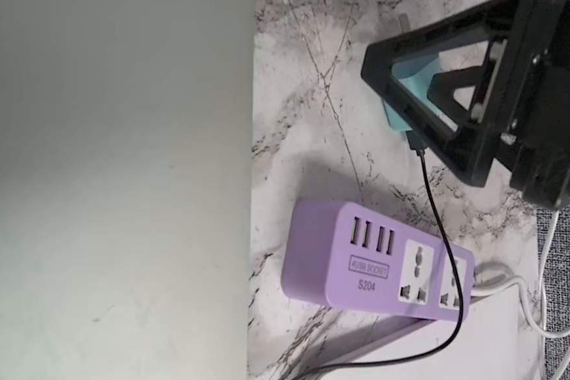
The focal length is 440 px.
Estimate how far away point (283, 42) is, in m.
0.20
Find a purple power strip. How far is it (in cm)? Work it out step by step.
Location: (363, 253)
Endpoints: (370, 312), (387, 217)
Size in the image = √((387 − 370)² + (312 − 217)²) = 97 px
Real size ≈ 4.7 cm
Depth = focal length × real size ÷ size in the image = 440 × 4.7 ÷ 97 = 21.3 cm
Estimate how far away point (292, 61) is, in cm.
21.1
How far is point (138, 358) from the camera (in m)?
0.15
